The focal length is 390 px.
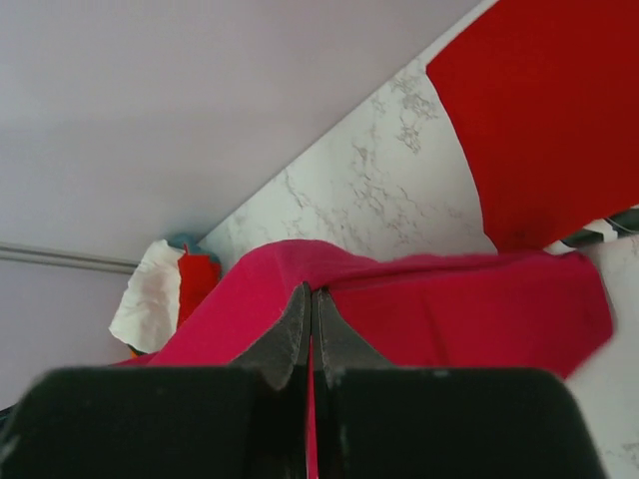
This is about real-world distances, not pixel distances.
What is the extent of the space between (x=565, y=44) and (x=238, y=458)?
347 mm

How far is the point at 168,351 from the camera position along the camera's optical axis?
0.205 m

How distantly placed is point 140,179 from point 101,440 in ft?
2.398

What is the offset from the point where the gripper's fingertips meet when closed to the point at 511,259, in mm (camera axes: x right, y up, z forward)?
(145, 6, 137)

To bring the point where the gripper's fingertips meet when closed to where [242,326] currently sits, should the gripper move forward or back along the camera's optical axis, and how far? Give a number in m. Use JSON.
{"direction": "forward", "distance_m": 0.037}

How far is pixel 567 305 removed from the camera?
314mm

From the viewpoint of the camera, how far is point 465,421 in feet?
0.102

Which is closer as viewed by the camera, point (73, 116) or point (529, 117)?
point (529, 117)

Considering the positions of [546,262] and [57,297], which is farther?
[57,297]

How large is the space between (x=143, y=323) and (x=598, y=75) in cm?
86.9

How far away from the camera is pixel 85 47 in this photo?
1.475ft

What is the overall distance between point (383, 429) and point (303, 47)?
53.7 cm

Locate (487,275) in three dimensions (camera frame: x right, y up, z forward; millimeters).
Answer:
(115, -24, 263)

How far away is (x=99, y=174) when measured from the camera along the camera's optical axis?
0.657 meters

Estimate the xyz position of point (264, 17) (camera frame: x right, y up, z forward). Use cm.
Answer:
(-6.3, 26.0, 45.2)

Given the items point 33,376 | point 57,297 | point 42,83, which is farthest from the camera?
point 57,297

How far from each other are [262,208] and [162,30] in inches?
14.32

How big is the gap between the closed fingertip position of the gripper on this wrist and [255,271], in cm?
4.5

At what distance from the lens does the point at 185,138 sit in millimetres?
613

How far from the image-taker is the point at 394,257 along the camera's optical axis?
0.504 m

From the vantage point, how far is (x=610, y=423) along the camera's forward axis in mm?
315

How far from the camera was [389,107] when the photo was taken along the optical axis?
0.557 m

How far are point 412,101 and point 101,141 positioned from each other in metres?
0.464

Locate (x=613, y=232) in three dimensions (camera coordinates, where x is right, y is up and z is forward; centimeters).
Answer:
(20.6, 0.6, 26.9)

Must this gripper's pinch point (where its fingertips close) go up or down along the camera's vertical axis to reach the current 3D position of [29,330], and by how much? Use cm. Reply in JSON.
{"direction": "down", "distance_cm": 16.6}

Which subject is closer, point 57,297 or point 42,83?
point 42,83

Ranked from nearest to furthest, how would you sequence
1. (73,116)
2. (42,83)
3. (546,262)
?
(546,262), (42,83), (73,116)
